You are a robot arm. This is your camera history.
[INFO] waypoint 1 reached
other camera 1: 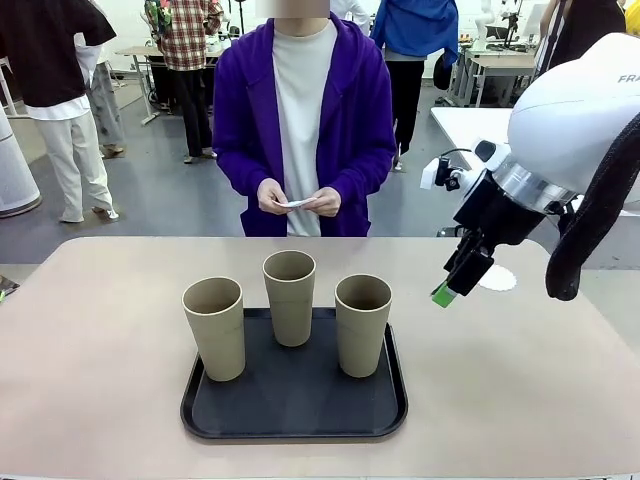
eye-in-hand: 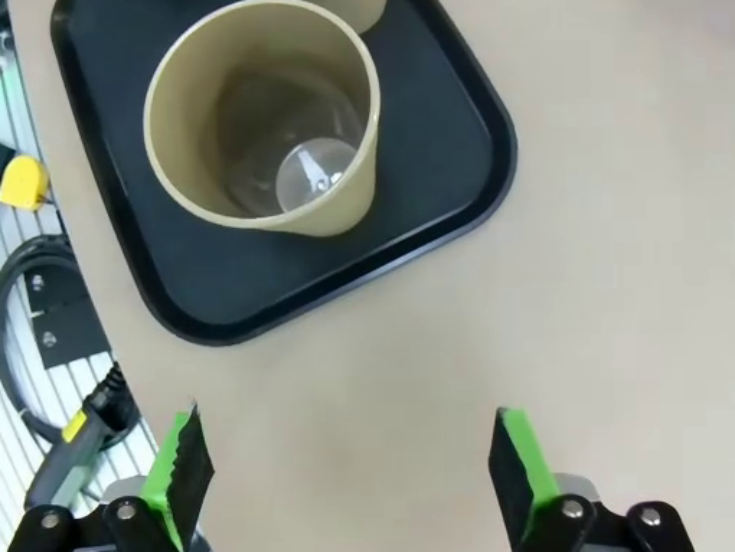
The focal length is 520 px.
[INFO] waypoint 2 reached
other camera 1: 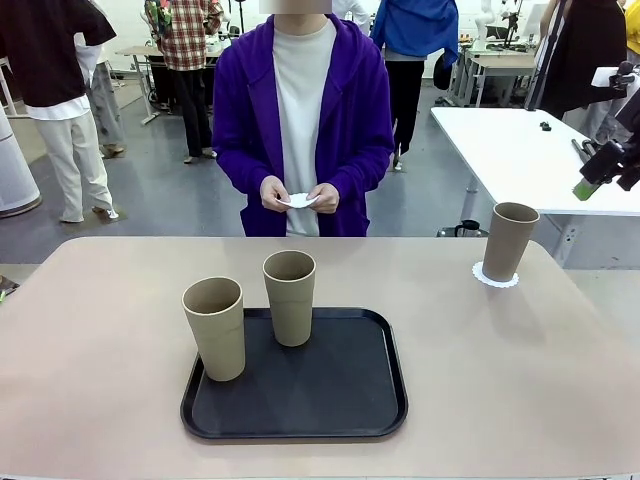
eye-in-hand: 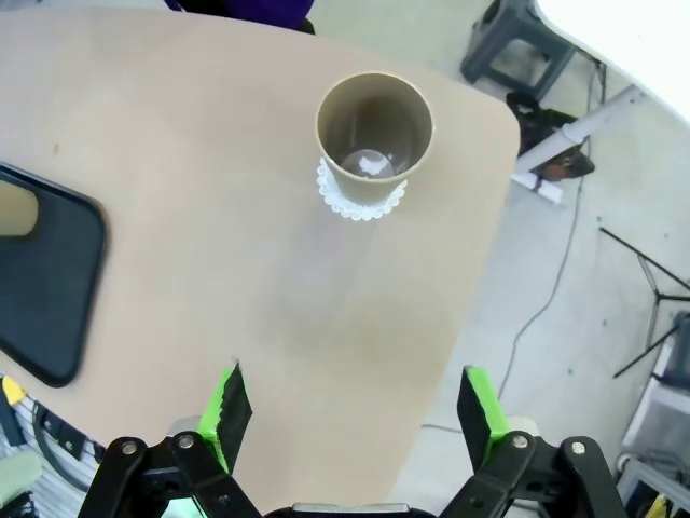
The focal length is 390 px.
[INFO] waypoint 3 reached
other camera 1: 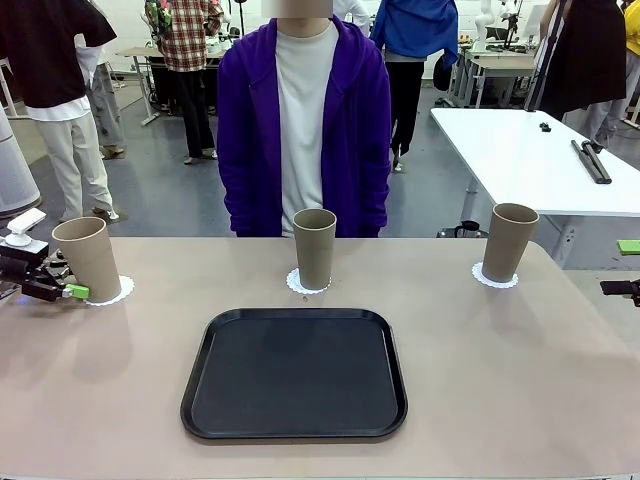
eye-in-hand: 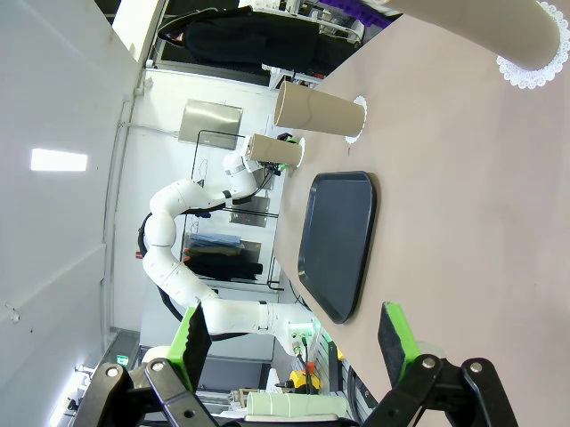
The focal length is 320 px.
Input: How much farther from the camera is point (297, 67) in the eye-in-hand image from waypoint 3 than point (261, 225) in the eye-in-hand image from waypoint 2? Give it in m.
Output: 1.882
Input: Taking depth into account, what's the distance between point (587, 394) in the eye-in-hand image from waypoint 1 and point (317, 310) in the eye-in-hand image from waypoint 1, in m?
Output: 0.184
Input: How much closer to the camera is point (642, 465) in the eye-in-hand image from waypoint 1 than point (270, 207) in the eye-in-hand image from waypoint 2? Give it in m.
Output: 0.109
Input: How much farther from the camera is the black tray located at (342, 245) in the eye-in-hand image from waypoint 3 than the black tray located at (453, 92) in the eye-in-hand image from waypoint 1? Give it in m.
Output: 0.267
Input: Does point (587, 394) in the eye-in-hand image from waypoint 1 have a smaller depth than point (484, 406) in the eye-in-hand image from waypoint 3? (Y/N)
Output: N
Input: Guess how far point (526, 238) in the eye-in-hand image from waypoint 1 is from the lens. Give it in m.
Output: 0.319
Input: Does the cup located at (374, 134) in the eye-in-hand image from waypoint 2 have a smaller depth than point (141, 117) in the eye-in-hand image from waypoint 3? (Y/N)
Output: Y
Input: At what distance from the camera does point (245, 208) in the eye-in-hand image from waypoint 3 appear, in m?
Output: 4.351
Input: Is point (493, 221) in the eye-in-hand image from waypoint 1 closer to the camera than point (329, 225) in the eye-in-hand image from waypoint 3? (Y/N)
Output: Y
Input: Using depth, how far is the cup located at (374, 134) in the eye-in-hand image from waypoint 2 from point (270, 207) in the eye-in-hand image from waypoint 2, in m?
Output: 0.138
